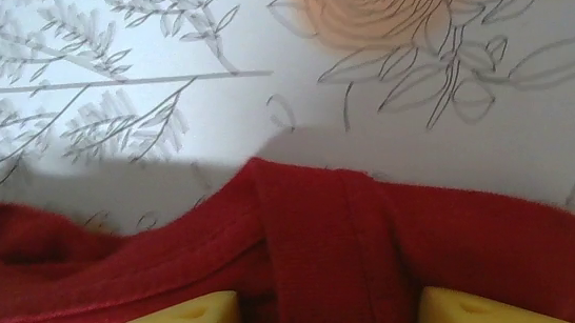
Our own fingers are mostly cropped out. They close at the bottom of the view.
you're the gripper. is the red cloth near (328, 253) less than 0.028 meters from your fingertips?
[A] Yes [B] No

A

